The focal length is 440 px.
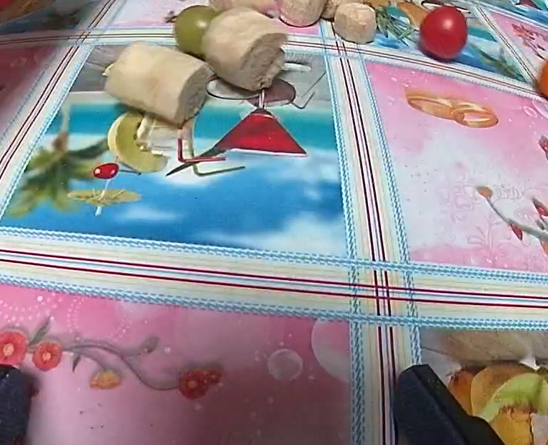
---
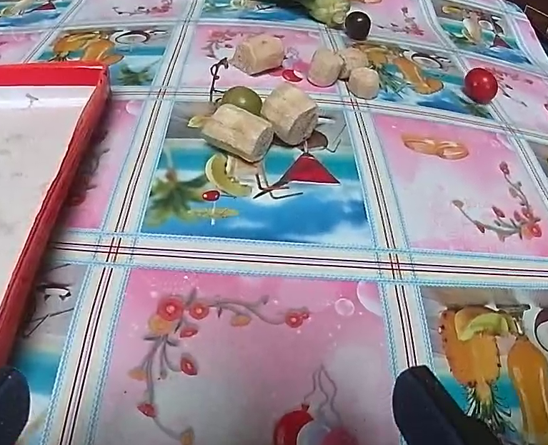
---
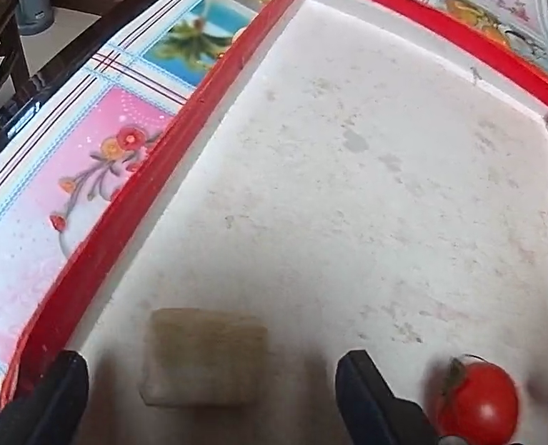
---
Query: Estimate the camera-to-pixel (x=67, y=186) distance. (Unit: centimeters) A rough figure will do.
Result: It's roughly 15 cm from the lens.
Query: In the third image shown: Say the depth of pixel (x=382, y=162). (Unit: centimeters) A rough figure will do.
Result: Looks like 20 cm.
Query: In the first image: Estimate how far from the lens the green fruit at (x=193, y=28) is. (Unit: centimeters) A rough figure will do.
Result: Somewhere near 18 cm.
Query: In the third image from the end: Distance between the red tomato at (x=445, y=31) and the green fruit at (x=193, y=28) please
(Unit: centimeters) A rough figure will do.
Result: That's roughly 14 cm.
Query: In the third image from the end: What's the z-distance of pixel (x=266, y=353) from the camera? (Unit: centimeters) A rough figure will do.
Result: Looks like 12 cm.
